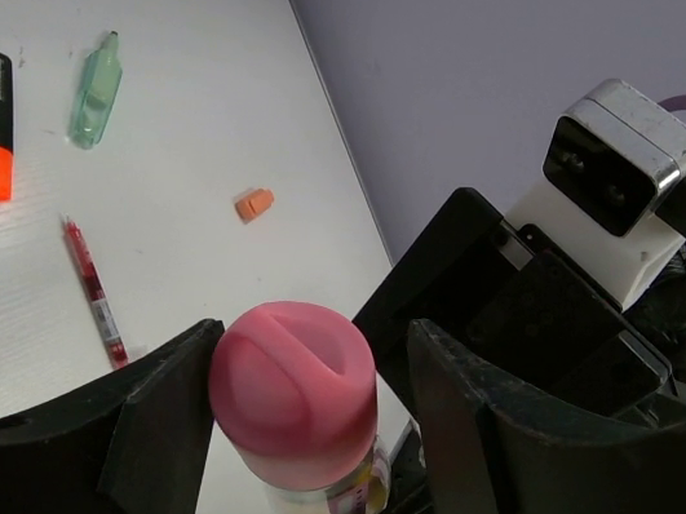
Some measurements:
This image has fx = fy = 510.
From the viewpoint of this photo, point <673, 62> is 24.2 inches away.
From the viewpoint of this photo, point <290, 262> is 22.2 inches away.
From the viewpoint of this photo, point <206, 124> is 19.8 inches away.
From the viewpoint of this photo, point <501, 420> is 2.8 inches away.
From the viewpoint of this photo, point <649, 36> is 24.3 inches away.
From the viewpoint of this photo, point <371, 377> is 5.0 inches away.
